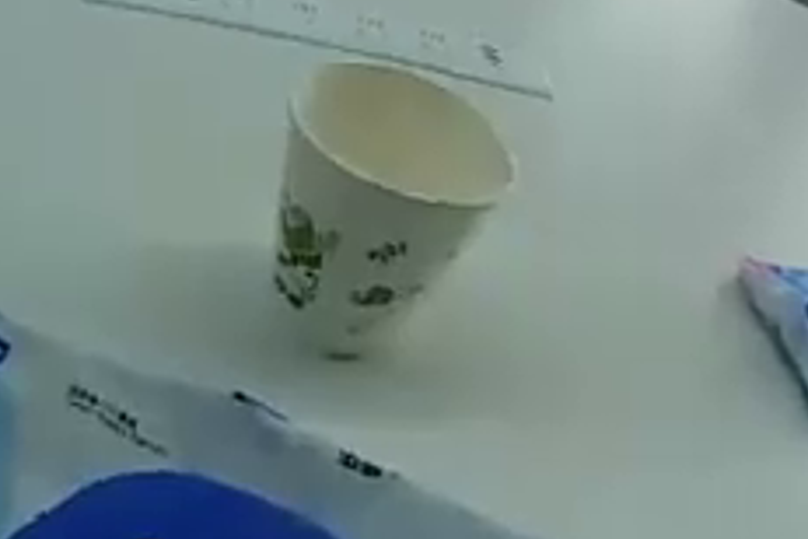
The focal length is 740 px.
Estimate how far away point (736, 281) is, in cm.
39.4
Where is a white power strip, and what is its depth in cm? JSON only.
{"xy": [239, 8], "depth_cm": 39.5}
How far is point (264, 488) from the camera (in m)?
0.187
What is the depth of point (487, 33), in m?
0.501
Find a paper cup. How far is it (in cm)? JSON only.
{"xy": [358, 187], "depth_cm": 19.8}
